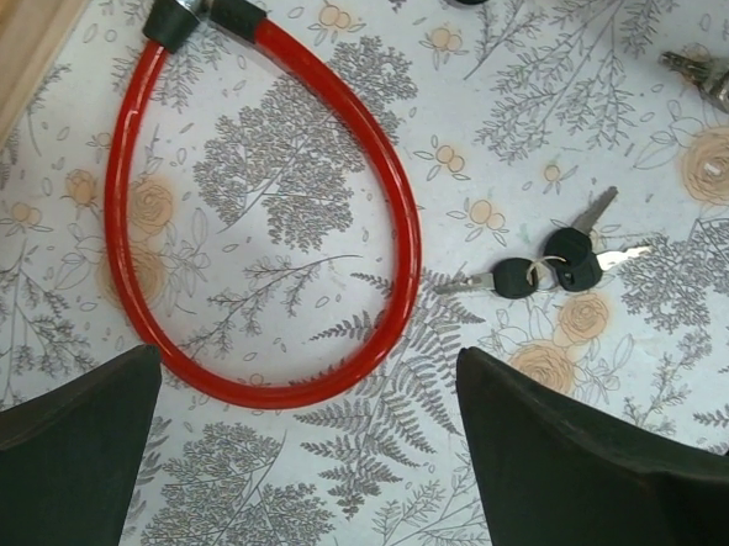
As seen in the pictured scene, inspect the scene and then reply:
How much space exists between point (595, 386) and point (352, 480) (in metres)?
0.149

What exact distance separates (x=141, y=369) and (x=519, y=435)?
89 mm

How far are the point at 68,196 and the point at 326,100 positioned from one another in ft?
0.503

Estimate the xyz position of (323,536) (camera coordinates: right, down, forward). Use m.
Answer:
(-0.024, 0.157, 0.310)

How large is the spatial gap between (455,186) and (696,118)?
0.132m

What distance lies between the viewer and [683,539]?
0.199ft

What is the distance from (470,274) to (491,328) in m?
0.033

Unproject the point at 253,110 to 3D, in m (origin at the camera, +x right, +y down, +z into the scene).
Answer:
(-0.061, -0.088, 0.286)

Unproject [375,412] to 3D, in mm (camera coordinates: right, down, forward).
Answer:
(6, 80, 305)

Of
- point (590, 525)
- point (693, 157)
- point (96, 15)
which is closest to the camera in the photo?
point (590, 525)

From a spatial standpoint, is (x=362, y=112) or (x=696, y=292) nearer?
(x=362, y=112)

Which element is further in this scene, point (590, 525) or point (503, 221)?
point (503, 221)

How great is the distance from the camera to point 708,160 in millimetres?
303

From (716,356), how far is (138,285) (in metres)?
0.327

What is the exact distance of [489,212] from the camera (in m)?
0.298

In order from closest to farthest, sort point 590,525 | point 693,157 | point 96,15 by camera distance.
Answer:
point 590,525, point 96,15, point 693,157

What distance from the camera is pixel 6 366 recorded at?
0.290 metres

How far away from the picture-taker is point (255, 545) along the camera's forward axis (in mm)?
308

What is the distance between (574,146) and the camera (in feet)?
0.976

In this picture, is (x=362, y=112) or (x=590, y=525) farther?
(x=362, y=112)

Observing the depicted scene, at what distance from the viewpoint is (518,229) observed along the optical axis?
300 millimetres

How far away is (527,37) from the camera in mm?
291

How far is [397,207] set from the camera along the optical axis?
0.938 ft
